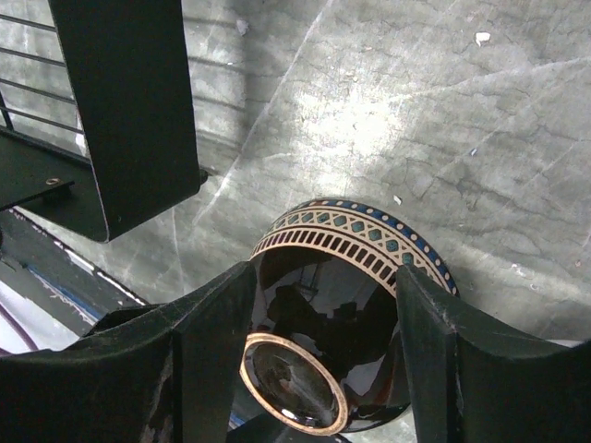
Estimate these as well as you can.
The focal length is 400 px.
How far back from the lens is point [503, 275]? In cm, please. 15.4 cm
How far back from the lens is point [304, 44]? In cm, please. 16.0 cm
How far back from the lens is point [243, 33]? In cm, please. 17.3 cm
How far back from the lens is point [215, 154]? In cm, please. 21.4 cm
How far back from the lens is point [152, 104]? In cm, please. 16.1 cm
